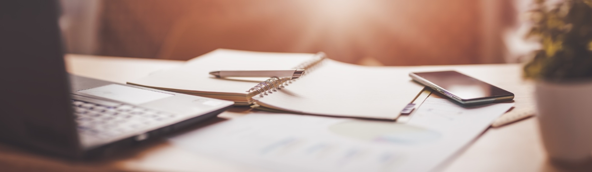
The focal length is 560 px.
**Question:** The laptop keyboard or the smartphone: which one is farther away from the camera?
**Answer:** the smartphone

